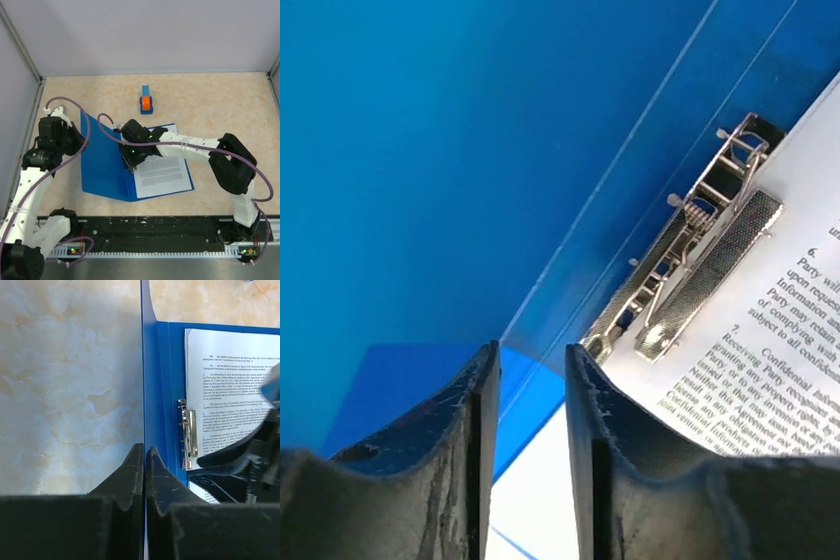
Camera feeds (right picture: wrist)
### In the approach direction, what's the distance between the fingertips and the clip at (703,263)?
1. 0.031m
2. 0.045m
1.

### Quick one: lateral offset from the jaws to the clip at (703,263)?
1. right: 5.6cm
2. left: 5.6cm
1.

